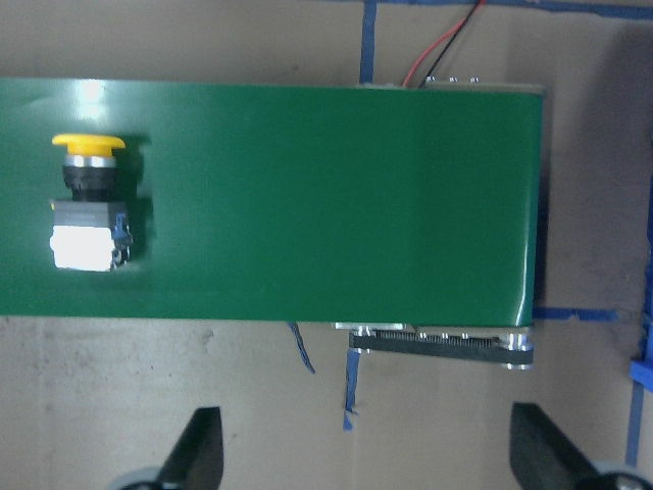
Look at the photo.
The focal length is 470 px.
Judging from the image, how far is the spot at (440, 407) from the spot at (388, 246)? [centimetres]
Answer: 16.4
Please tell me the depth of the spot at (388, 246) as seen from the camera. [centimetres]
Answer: 31.2
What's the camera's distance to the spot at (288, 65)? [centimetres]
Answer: 37.0
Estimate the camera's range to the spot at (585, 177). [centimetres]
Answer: 38.1
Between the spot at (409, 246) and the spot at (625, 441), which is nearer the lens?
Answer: spot at (409, 246)
